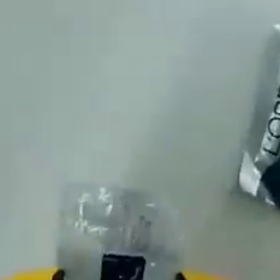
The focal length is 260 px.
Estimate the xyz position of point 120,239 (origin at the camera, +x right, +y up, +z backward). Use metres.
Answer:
(-0.009, -0.049, -0.119)

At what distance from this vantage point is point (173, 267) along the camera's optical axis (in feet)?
0.388

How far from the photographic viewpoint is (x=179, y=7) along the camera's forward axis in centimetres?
14.4

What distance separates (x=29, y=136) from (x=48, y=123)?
13mm

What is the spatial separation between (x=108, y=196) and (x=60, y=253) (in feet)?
0.129

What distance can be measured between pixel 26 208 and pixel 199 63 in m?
0.122

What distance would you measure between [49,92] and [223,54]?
102 millimetres

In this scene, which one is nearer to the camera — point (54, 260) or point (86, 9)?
point (54, 260)

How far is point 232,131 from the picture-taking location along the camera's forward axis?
0.132 metres

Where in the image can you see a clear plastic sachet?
(117, 231)

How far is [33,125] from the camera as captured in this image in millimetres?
126

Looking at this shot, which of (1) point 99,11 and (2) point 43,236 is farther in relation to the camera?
(1) point 99,11

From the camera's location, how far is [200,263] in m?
0.119

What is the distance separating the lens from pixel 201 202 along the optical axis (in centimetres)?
12.5

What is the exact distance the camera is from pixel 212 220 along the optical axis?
0.123 metres

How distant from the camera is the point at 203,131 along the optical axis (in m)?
0.131

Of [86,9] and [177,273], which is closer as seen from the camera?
[177,273]

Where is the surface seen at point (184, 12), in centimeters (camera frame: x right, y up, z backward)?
(2.9, 7.9, -14.3)
